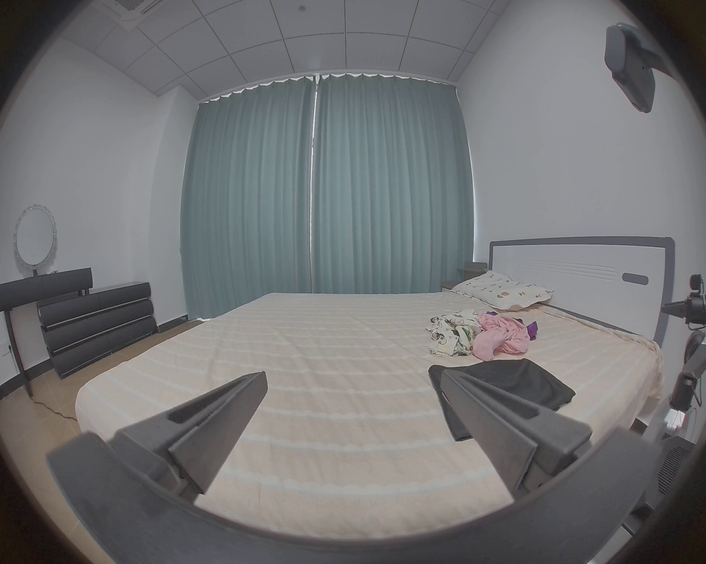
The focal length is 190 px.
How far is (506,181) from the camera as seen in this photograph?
122.4 centimetres

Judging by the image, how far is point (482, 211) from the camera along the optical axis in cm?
162.0

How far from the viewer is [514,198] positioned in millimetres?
1167

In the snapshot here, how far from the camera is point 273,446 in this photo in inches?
9.52

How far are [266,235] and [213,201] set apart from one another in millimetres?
811

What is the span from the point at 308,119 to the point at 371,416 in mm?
2417

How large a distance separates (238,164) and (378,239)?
5.718 feet

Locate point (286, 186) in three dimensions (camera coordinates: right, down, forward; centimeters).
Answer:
(-66.1, -96.8, 173.4)

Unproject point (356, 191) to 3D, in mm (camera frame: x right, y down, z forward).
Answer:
(36, -889, 1750)

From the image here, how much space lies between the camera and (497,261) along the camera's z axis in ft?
4.634

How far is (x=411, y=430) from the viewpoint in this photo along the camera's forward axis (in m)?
0.284

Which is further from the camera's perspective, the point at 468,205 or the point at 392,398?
the point at 468,205

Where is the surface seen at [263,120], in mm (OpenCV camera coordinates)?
(-987, -1803, 1603)

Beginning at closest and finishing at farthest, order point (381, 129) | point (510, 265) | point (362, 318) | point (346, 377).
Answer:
1. point (346, 377)
2. point (362, 318)
3. point (510, 265)
4. point (381, 129)

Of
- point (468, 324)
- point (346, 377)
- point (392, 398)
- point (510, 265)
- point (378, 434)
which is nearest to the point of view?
point (378, 434)

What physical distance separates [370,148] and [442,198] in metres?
0.903

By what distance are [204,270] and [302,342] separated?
6.459 ft

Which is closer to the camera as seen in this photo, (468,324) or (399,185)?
(468,324)

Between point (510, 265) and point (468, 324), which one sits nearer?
point (468, 324)

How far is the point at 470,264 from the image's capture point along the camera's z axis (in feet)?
5.932

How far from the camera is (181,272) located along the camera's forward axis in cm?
179.5

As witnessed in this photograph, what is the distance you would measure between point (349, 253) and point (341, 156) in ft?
3.231

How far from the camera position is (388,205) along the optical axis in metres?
1.772
